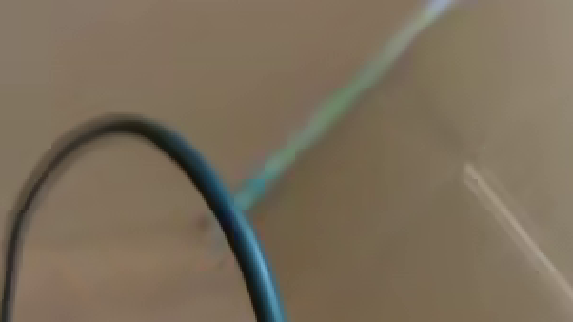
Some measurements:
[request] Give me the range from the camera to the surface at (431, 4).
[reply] Roughly 0.983 metres.
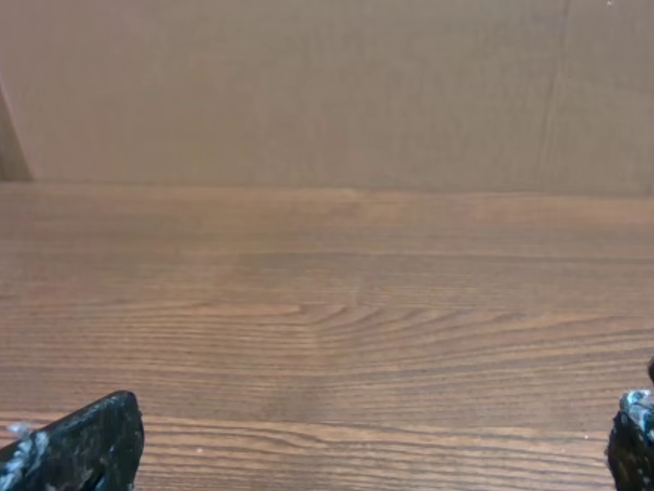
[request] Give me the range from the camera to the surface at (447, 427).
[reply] Roughly 0.290 metres.
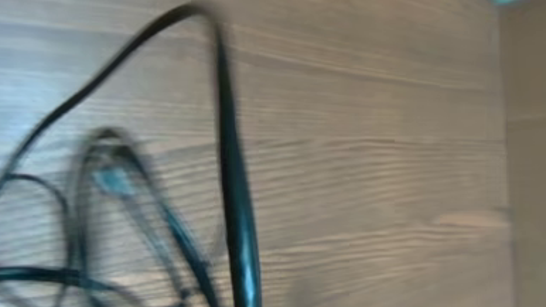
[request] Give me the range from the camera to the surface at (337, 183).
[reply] Roughly 0.581 metres.
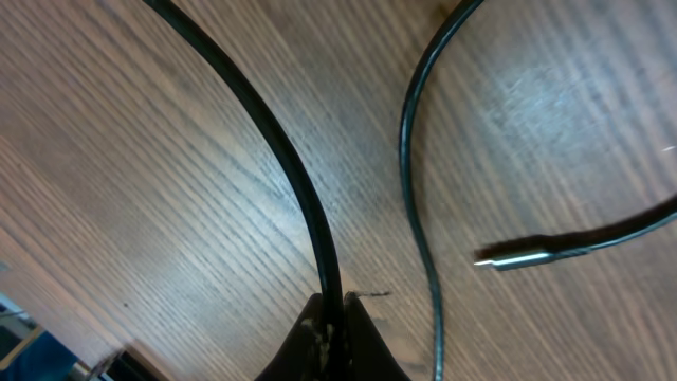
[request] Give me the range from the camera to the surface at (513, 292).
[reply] Roughly 0.159 metres.
